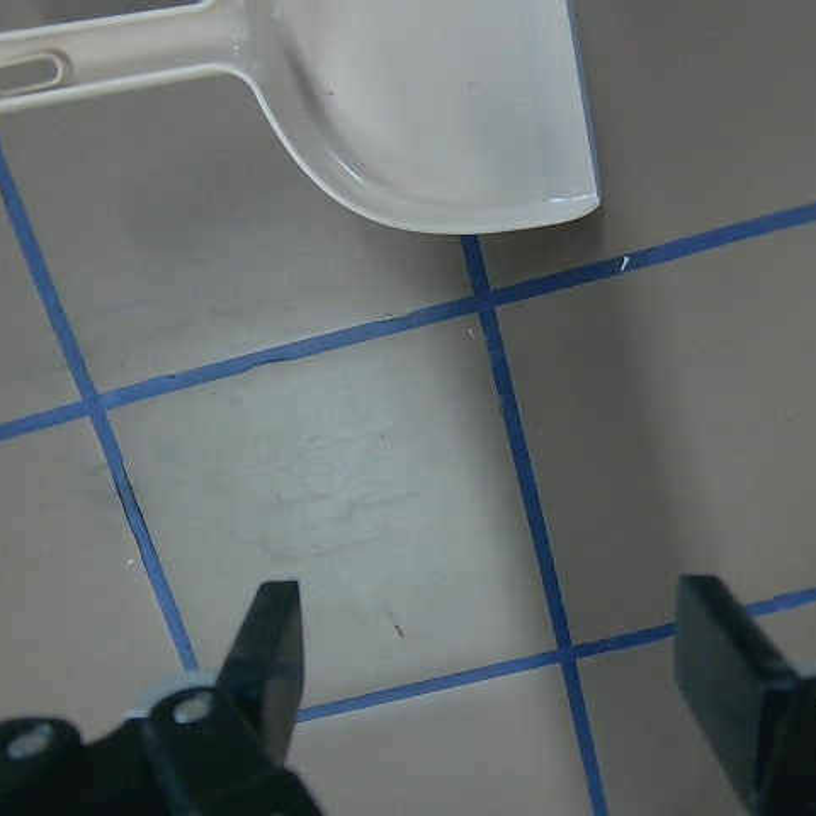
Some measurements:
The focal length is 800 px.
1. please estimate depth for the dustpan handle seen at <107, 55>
It's about 347 mm away.
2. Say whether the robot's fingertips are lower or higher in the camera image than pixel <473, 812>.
In the camera image, the robot's fingertips appear higher than pixel <473, 812>.
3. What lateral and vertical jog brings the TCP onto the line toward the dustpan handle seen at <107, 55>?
The offset is 159 mm to the left and 150 mm up.
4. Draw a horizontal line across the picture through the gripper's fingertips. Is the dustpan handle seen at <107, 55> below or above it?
The dustpan handle seen at <107, 55> appears above the gripper's fingertips in the picture.
